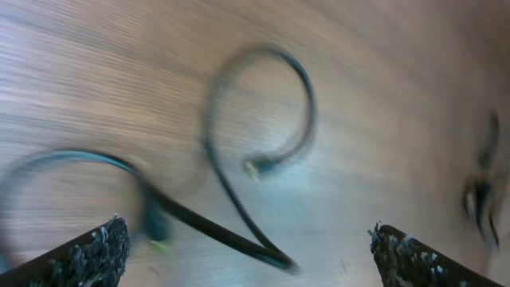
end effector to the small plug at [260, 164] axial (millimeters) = 139
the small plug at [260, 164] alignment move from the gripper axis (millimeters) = right by 5 and down by 52
